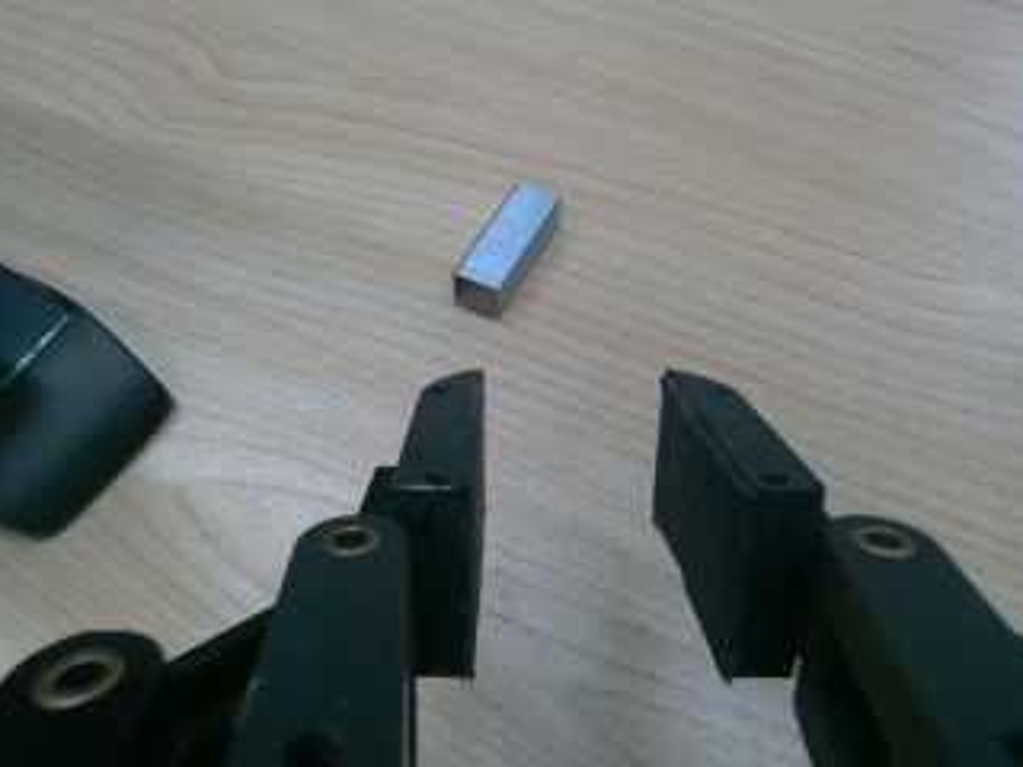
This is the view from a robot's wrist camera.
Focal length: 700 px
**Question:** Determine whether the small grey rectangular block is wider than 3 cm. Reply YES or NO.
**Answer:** NO

